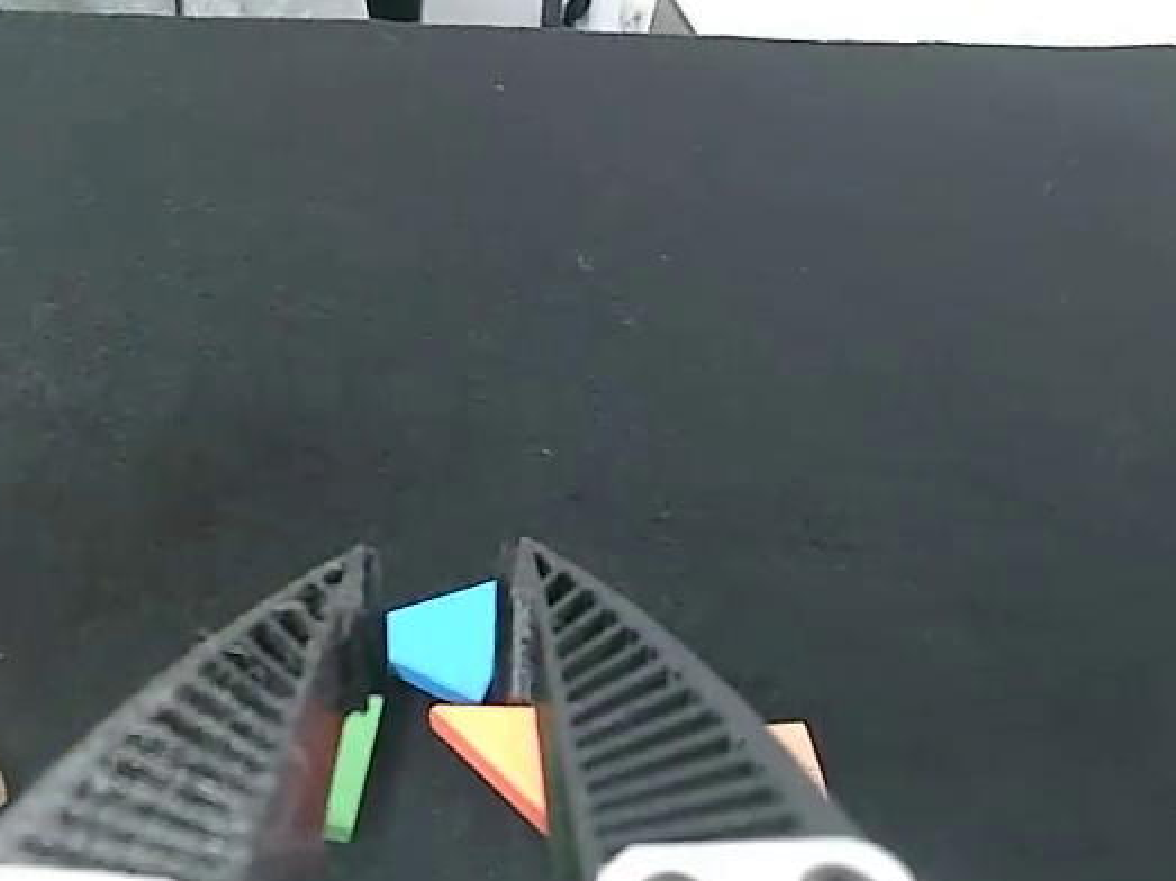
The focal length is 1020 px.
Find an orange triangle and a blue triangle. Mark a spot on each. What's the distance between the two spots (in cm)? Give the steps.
Orange triangle: pixel (504, 751), depth ≈ 19.7 cm
Blue triangle: pixel (439, 639), depth ≈ 21.2 cm
Gap across the image ≈ 2.2 cm
Depth gap = 21.2 - 19.7 = 1.5 cm
Distance = sqrt(gap across the image^2 + depth gap^2) = sqrt(2.2^2 + 1.5^2) = 2.7 cm
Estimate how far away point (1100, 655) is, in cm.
23.0
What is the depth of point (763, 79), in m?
0.40
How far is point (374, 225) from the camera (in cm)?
32.7
